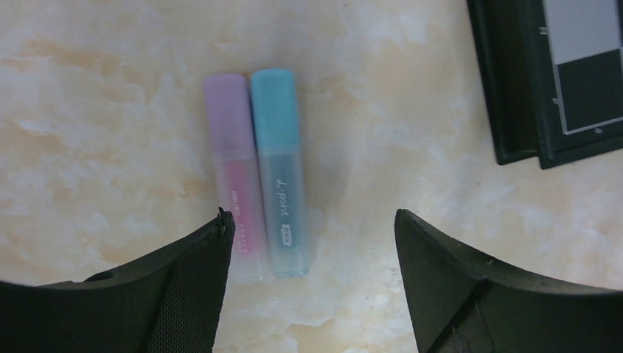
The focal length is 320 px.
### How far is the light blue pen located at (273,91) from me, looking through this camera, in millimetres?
168 mm.

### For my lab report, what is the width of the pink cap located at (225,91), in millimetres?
23 mm.

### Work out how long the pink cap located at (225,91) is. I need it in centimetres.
4.0 cm.

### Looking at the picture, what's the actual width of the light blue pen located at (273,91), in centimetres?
2.2 cm.

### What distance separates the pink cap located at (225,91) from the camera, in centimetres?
16.9 cm.

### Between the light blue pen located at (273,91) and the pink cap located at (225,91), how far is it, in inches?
1.0 in.

